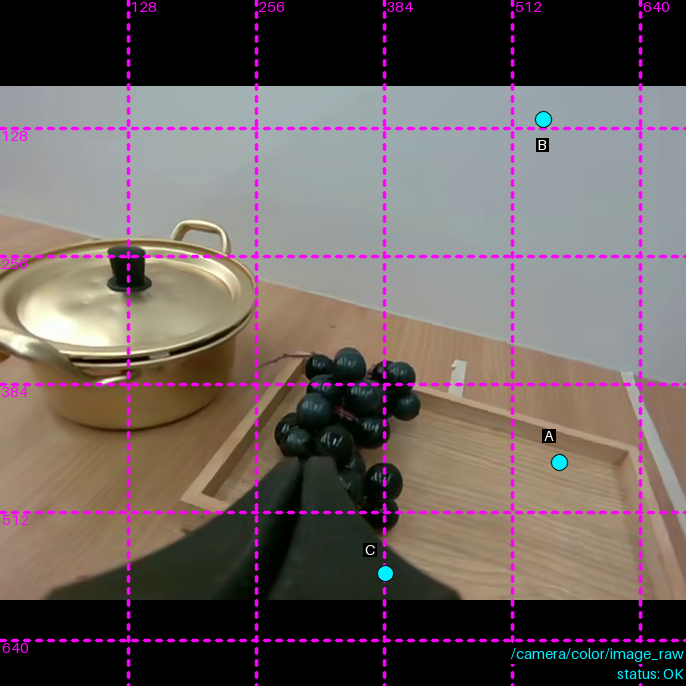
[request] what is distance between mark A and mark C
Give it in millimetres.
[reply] ~299 mm
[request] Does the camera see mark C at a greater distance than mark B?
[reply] nope
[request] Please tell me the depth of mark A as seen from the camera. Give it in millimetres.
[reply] 315 mm or so.
